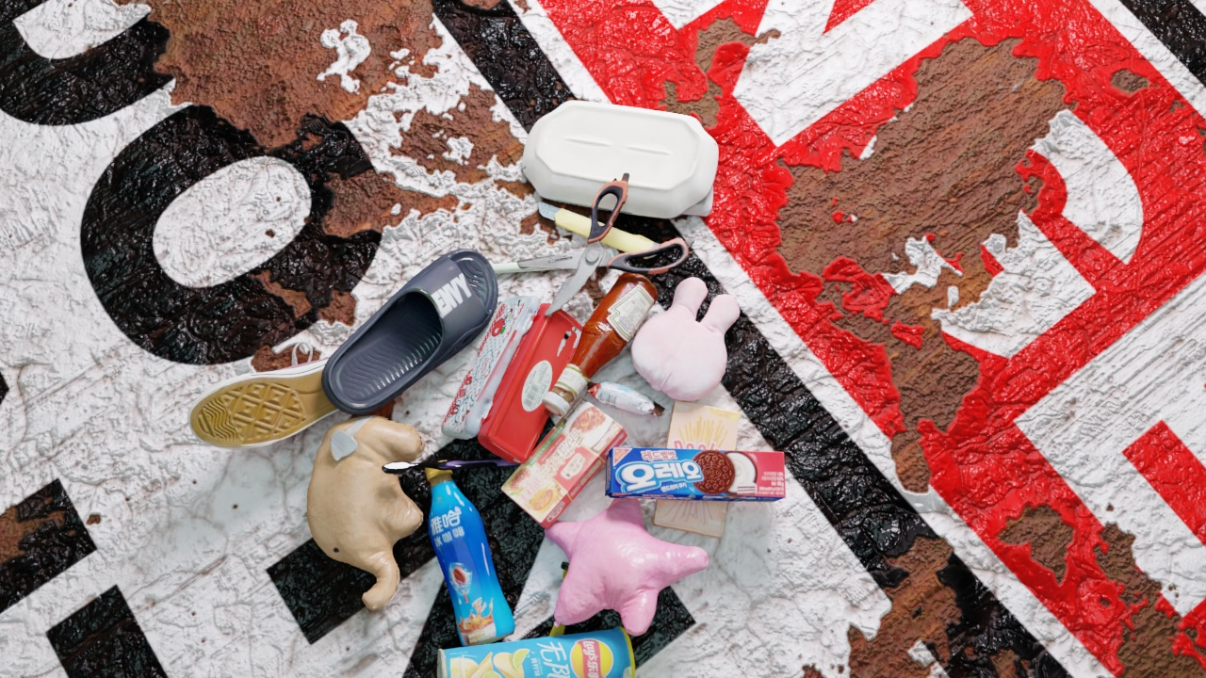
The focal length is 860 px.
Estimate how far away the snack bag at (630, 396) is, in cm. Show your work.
Edges: (588, 388), (664, 410)
Physical span across the line of sight ≈ 9.8 cm
Span in the image = √((664 − 588)² + (410 − 388)²) = 79 px
Depth = focal length × physical span / span in the image = 860 × 9.8 / 79 = 106.7 cm
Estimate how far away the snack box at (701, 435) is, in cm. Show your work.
Edges: (709, 406), (687, 532)
Physical span across the line of sight ≈ 15.8 cm
Span in the image = √((709 − 687)² + (532 − 406)²) = 128 px
Depth = focal length × physical span / span in the image = 860 × 15.8 / 128 = 106.2 cm
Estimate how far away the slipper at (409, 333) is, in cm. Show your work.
Edges: (326, 396), (494, 270)
Physical span across the line of sight ≈ 25.6 cm
Span in the image = √((494 − 326)² + (396 − 270)²) = 210 px
Depth = focal length × physical span / span in the image = 860 × 25.6 / 210 = 104.8 cm
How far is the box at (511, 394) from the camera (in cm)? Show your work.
Edges: (548, 304), (484, 447)
Physical span across the line of sight ≈ 19.7 cm
Span in the image = √((548 − 484)² + (447 − 304)²) = 157 px
Depth = focal length × physical span / span in the image = 860 × 19.7 / 157 = 107.9 cm
